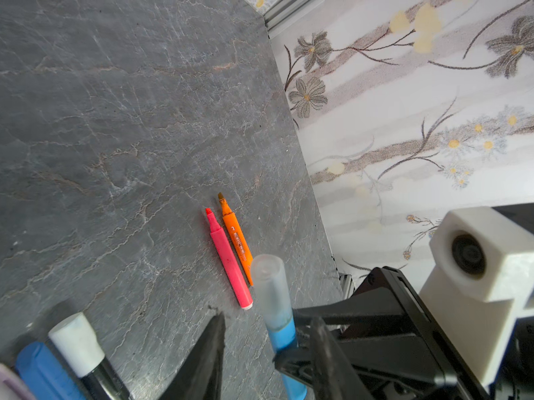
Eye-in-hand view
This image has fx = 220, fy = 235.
Give me the fingertip distance to the white cap at 72,335. -> ~12 centimeters.
